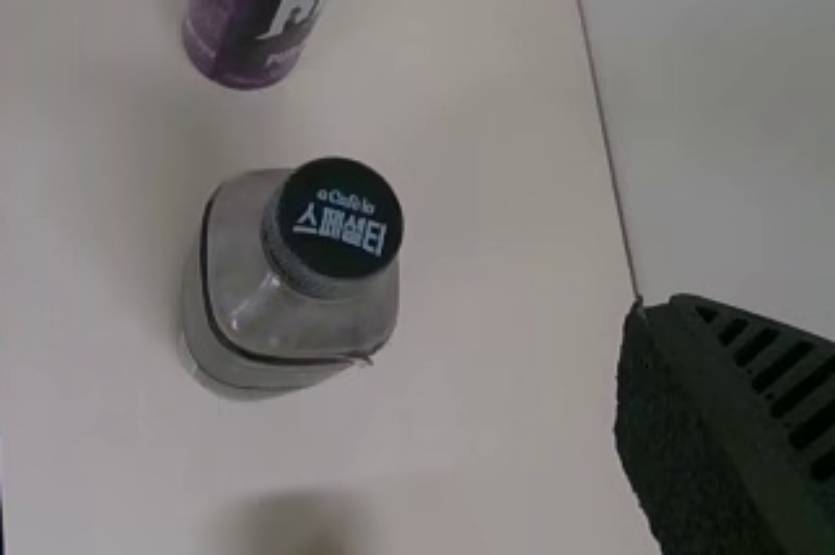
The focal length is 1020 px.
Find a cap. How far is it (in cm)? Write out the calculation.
Position in the image: (333, 232)
Edge pixels: (271, 256), (392, 191)
Size in the image = sqrt((392 - 271)^2 + (256 - 191)^2) = 137 px
True size ≈ 4.1 cm
Distance = focal length * true size / size in the image = 1020 * 4.1 / 137 = 30.5 cm
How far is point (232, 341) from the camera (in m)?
0.33
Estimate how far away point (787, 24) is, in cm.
40.8
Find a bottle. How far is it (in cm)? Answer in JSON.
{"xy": [294, 276], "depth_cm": 29.9}
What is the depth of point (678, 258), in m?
0.48
